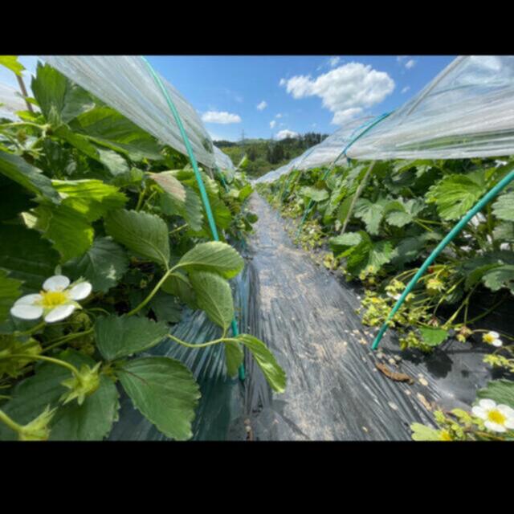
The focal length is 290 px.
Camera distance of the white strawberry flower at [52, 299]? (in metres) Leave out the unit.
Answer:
0.106
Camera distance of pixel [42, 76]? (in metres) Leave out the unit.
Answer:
0.157
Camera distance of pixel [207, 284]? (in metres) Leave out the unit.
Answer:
0.157
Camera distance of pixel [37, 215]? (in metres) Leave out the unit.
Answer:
0.131
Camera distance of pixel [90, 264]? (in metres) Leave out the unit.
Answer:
0.153
